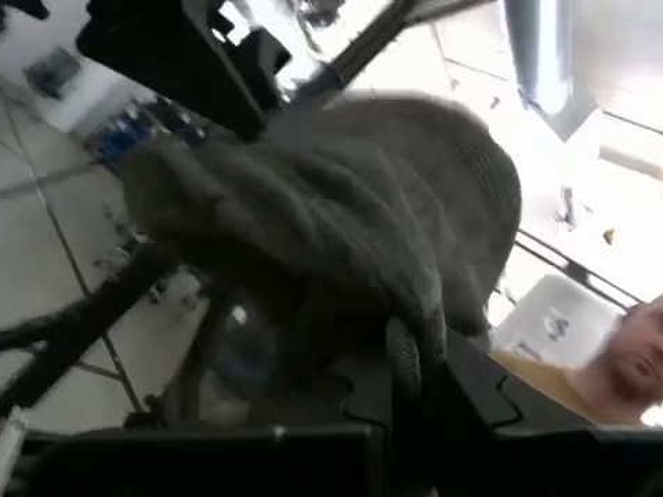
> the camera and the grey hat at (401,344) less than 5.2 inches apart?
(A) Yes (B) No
(A)
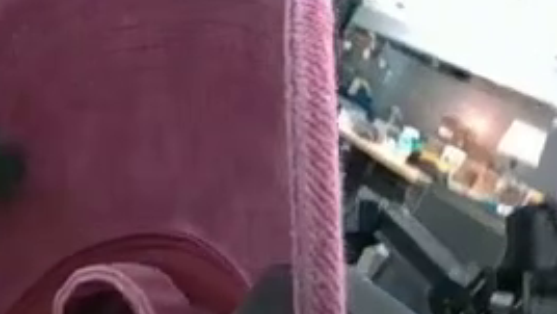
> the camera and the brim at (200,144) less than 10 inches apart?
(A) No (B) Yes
(B)
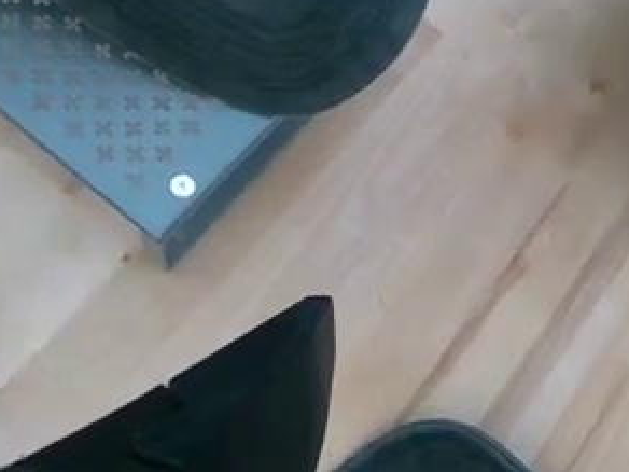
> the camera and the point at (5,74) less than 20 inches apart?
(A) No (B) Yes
(B)
